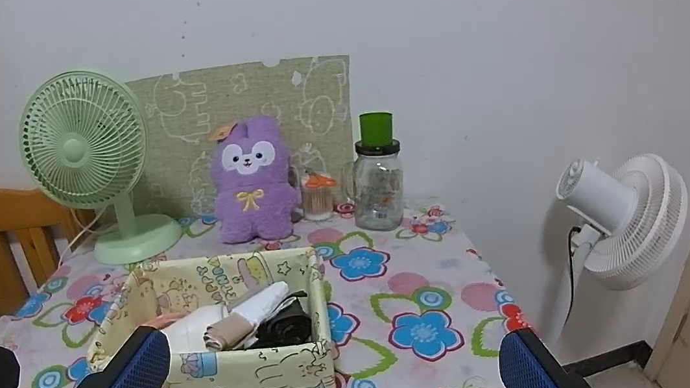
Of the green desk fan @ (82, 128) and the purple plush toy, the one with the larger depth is the purple plush toy.
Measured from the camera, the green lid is 59.3 cm away.
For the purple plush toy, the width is 12.4 cm.
